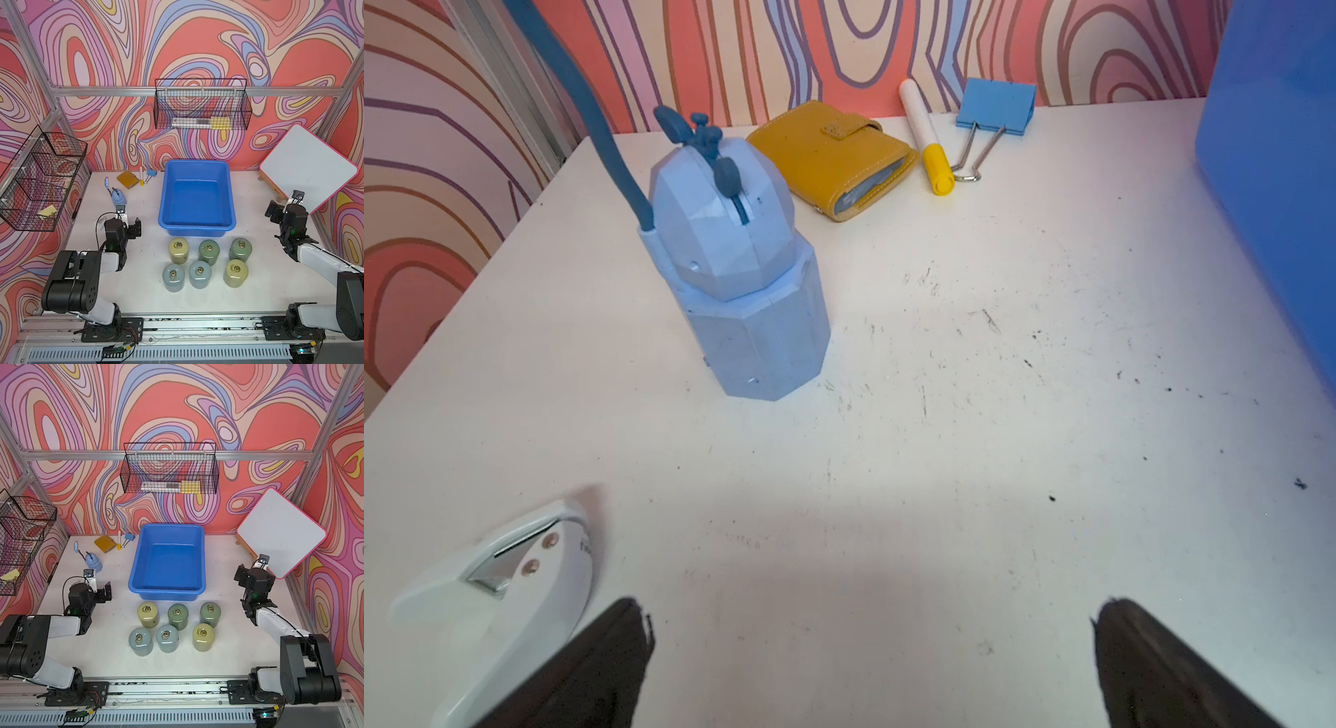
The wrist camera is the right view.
How far must you still advance to be level with the white hole punch @ 504,603?
1: 0.041 metres
2: 0.027 metres
3: 0.017 metres
Answer: 1
What's the sideways correction so the jaws line up with the white hole punch @ 504,603?
1: right 0.118 metres
2: left 0.118 metres
Answer: 2
